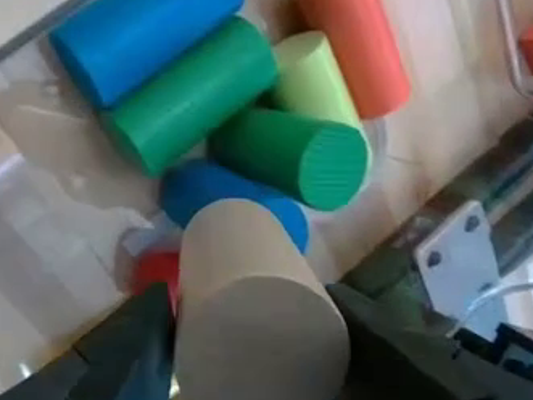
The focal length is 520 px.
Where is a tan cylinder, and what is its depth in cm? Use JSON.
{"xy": [260, 316], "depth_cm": 8.5}
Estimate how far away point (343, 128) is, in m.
0.176
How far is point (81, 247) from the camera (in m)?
0.212
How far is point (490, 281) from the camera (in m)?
0.305
